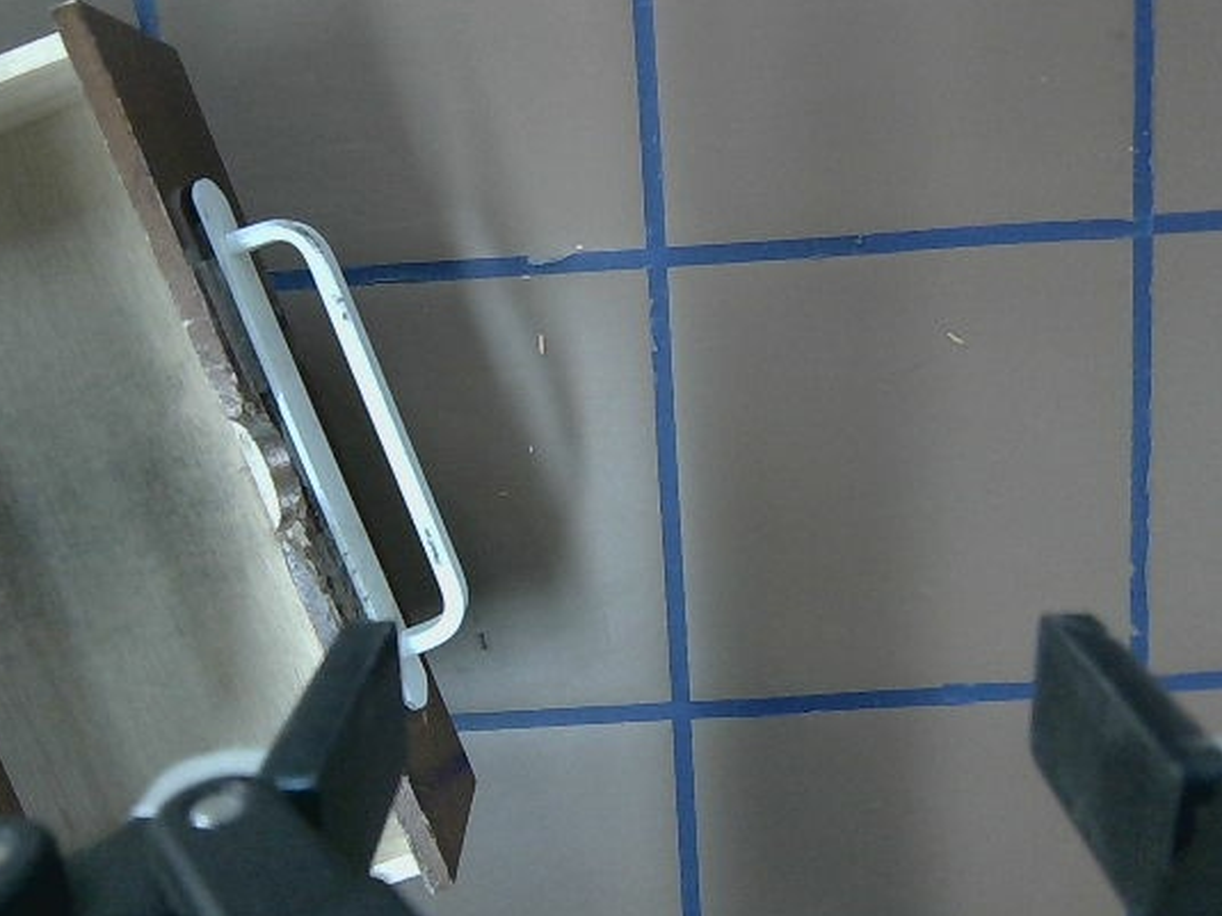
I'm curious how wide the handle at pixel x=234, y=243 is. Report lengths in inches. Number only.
1.4
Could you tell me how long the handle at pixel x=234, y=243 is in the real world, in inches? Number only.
6.4
